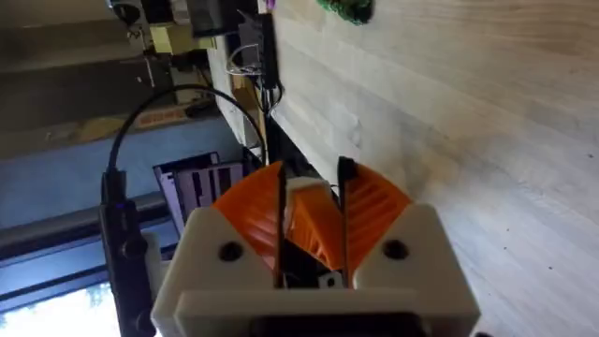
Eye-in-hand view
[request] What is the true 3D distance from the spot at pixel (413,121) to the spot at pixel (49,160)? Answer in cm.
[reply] Roughly 320.8 centimeters
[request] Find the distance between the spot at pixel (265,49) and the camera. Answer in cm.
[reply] Roughly 74.0 centimeters
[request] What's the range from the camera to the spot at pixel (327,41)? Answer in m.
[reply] Roughly 0.510 meters
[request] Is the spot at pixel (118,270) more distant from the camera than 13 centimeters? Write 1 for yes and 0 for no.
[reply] 1
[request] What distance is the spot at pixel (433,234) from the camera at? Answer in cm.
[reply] Roughly 14.8 centimeters
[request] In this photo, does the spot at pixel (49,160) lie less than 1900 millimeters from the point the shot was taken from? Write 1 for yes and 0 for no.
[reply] 0
